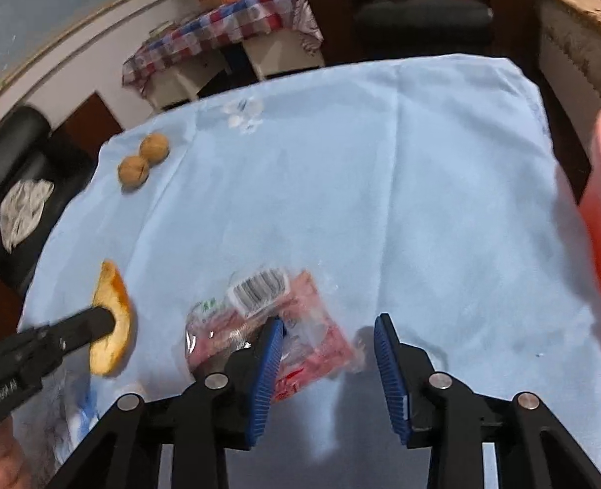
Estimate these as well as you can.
distance camera to the surface at (442, 330) - 116 millimetres
the surface at (529, 395) distance from lens - 58 millimetres
the surface at (235, 201) camera distance - 211 millimetres
